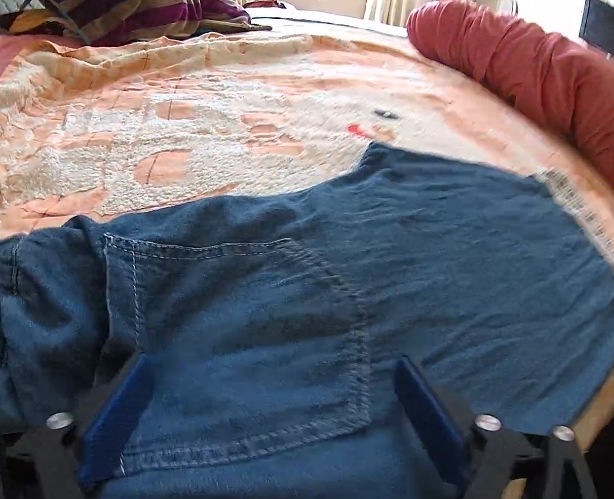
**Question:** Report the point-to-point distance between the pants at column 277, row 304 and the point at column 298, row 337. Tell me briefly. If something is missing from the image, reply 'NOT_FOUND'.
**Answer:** approx 0.017 m

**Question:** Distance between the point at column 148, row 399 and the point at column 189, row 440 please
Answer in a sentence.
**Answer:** The distance is about 0.021 m.

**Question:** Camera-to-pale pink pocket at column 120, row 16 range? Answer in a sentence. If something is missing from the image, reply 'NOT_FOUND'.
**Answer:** NOT_FOUND

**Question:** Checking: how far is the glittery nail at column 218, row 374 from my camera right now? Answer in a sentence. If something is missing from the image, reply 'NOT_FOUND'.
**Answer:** NOT_FOUND

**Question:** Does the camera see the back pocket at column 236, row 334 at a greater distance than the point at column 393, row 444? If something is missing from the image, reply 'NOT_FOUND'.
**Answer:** yep

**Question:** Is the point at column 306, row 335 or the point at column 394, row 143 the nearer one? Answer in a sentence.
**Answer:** The point at column 306, row 335 sits closer.

